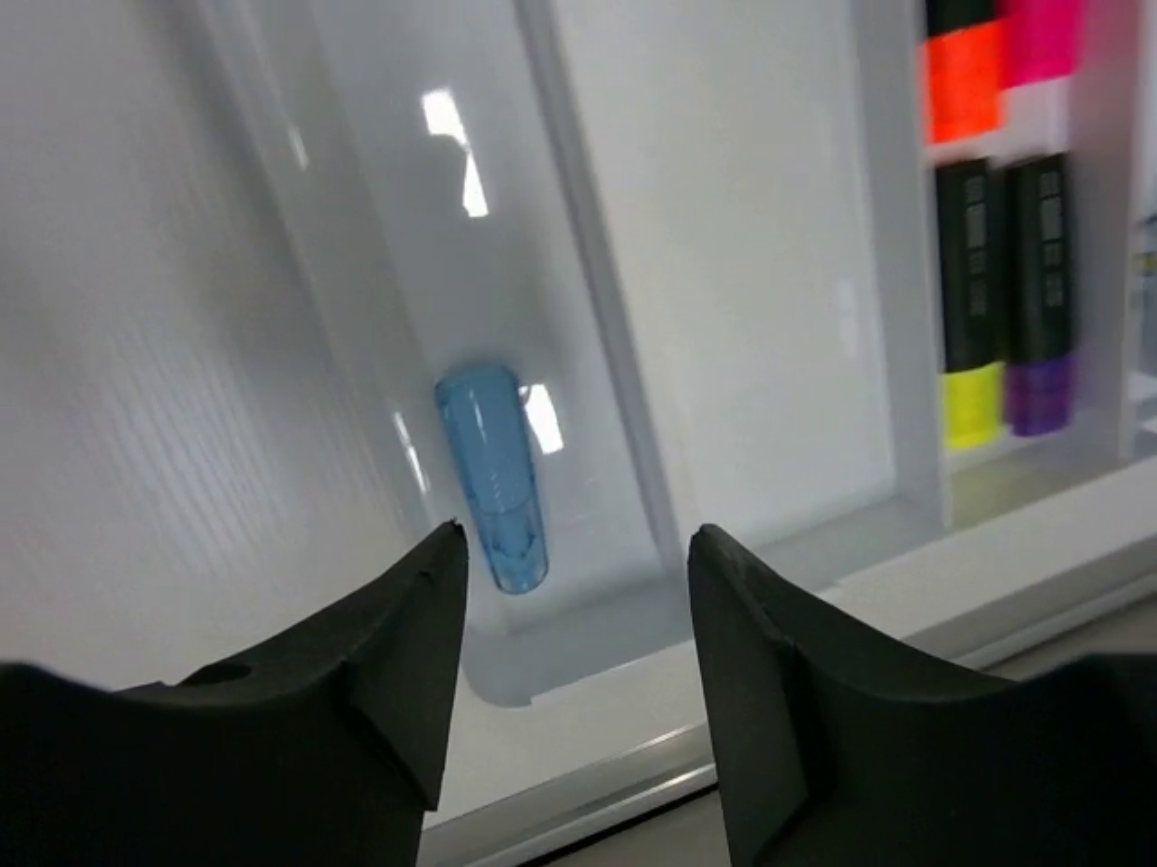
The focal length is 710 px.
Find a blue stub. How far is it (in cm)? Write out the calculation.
Location: (494, 474)
Edges: (472, 362), (532, 587)
Size in the image = sqrt((532 - 472)**2 + (587 - 362)**2) = 233 px
Physical size ~ 8.1 cm
Distance from the camera = focal length * physical size / size in the image = 710 * 8.1 / 233 = 24.7 cm
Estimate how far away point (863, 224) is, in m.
0.249
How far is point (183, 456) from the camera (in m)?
0.226
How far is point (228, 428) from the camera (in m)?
0.226
